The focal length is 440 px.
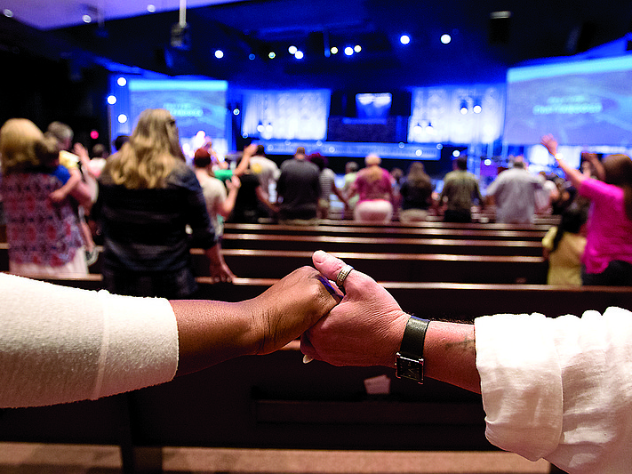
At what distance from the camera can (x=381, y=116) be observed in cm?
1196

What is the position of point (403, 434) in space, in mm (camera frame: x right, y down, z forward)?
(355, 806, 1785)

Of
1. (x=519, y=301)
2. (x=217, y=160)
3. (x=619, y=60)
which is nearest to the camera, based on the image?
(x=519, y=301)

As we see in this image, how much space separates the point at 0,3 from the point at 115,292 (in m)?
8.88

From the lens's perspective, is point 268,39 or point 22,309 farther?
point 268,39

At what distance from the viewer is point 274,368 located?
68.8 inches

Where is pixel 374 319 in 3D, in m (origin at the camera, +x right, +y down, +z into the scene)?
(0.15, 0.21, 1.10)

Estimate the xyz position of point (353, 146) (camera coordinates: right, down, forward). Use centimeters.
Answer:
(107, -261, 1256)

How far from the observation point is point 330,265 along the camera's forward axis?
1.18 meters

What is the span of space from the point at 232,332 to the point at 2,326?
0.42 metres

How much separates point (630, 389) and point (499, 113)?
1178cm

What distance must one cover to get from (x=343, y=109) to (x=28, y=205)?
1053 centimetres

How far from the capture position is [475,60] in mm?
10748

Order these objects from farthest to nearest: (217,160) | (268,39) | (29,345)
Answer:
1. (268,39)
2. (217,160)
3. (29,345)

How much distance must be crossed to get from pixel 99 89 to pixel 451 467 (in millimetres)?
13033

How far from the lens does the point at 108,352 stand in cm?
67

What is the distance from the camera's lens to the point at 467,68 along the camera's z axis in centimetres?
1086

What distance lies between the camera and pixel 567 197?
191 inches

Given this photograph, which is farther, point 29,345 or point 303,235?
point 303,235

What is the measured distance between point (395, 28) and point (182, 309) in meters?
10.6

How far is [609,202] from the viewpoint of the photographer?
8.69 feet

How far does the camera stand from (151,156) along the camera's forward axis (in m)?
1.80

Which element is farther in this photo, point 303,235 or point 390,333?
point 303,235
